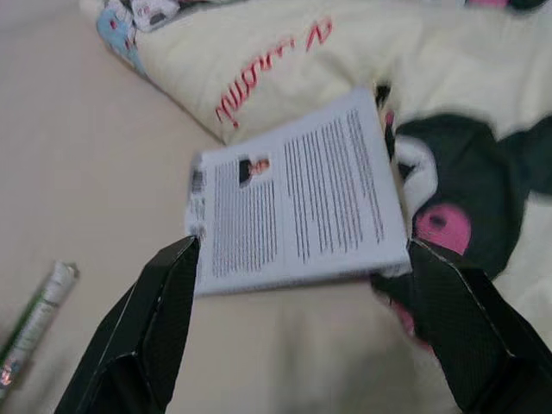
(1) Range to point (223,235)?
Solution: 32.1 cm
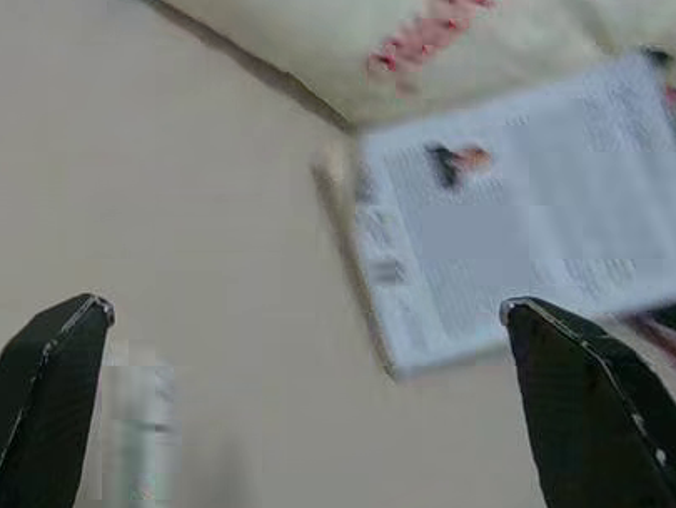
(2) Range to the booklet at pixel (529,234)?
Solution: 40.8 cm
